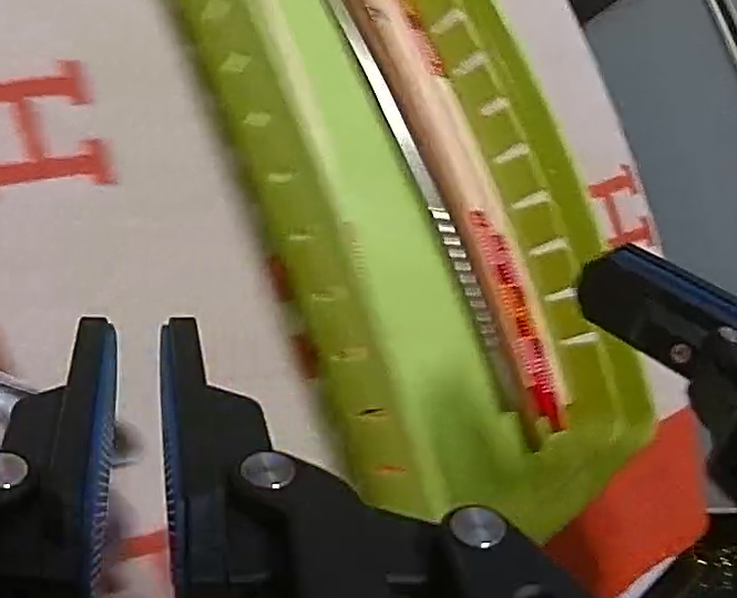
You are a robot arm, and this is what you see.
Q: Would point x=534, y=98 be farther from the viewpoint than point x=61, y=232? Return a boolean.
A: True
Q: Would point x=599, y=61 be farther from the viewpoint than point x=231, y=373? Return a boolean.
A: True
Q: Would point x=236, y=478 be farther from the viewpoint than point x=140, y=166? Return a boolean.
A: False
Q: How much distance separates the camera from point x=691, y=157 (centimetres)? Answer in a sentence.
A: The distance between the camera and point x=691, y=157 comes out to 63.1cm.
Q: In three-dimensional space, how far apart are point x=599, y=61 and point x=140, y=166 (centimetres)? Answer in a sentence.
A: The direct distance between point x=599, y=61 and point x=140, y=166 works out to 61.9cm.
